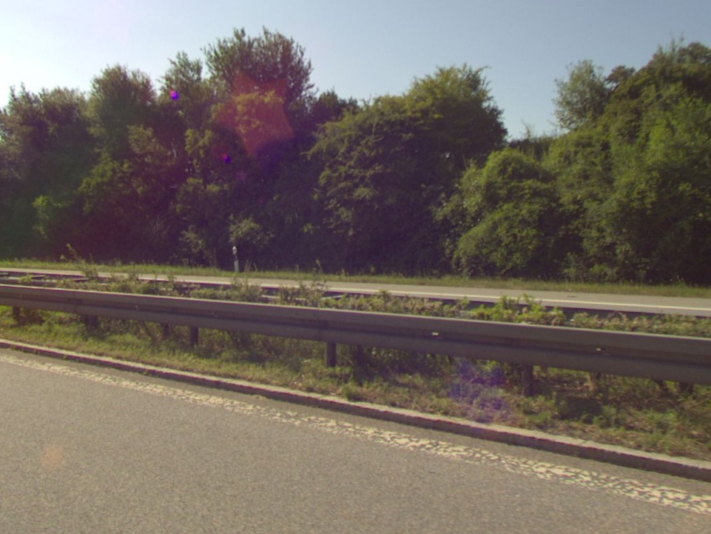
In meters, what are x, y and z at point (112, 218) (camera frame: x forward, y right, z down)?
(35.76, -12.18, -2.31)

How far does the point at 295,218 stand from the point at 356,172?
3.13 metres

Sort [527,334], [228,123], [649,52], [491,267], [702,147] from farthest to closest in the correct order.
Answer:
[228,123]
[649,52]
[491,267]
[702,147]
[527,334]

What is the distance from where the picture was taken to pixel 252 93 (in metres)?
31.2

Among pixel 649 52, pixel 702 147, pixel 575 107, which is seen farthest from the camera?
pixel 575 107

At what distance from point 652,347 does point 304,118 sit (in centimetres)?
2745

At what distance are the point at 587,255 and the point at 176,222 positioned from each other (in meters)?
19.0

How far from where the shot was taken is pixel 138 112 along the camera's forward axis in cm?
3665

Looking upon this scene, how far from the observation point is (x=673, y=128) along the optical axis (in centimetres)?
2078

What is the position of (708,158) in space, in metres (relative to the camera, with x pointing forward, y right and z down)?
(20.25, 9.13, -2.80)

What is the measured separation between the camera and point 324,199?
2806 cm

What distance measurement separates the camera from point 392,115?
28.5 meters

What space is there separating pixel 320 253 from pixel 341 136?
443 cm

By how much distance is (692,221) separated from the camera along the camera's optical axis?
19.3 metres

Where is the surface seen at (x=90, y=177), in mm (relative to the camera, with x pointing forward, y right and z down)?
(35951, -13392, -4370)

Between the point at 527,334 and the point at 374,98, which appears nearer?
the point at 527,334

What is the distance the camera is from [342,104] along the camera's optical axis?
33025 millimetres

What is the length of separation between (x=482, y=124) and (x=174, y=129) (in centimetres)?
1658

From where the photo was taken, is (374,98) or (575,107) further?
(374,98)

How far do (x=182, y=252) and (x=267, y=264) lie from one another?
5271 mm

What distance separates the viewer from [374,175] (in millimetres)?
27258

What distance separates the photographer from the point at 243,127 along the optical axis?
1213 inches
